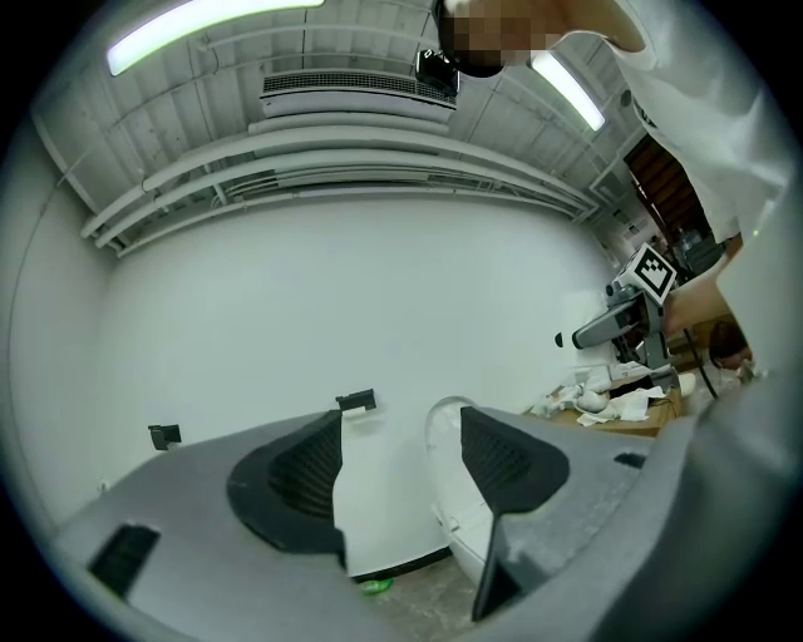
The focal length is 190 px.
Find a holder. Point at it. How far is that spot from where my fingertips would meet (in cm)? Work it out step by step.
Where the fingertips would meet: at (417, 405), depth ≈ 11.0 cm
Holder: at (356, 401), depth ≈ 86.7 cm
Ahead = object depth − fingertip depth = 86.7 − 11.0 = 75.7 cm
Right of the fingertips ≈ -23.9 cm
Down from the fingertips ≈ 35.3 cm
Total distance = √(ahead² + right² + down²) = √(75.7² + (-23.9)² + 35.3²) = 86.9 cm
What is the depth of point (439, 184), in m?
1.542
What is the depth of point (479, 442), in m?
0.074
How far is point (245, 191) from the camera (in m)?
1.048
